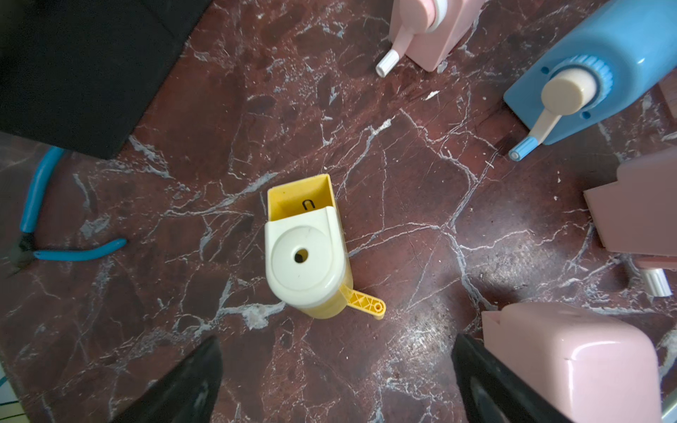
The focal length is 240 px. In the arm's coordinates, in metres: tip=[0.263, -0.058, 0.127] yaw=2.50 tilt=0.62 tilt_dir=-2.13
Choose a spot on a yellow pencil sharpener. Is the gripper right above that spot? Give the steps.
Yellow pencil sharpener: pixel (309, 274)
Where the gripper would land: (345, 300)
Gap right in the picture ≈ -0.018 m
Gap up in the picture ≈ 0.023 m
Picture right, in the arm's axes = (cos(yaw), sin(yaw)) = (cos(2.50), sin(2.50)) = (-0.801, 0.598)
Picture up, in the arm's axes = (-sin(yaw), cos(yaw)) = (-0.598, -0.801)
Move = gap right × picture right + gap up × picture up = -0.018 × (-0.801, 0.598) + 0.023 × (-0.598, -0.801) = (0.001, -0.029) m
Target = tip + move = (0.263, -0.058) + (0.001, -0.029) = (0.264, -0.087) m
Length of the move = √(0.001² + (-0.029)²) = 0.029 m
Lined up (within 0.02 m)? 0.029 ≥ 0.02, so no
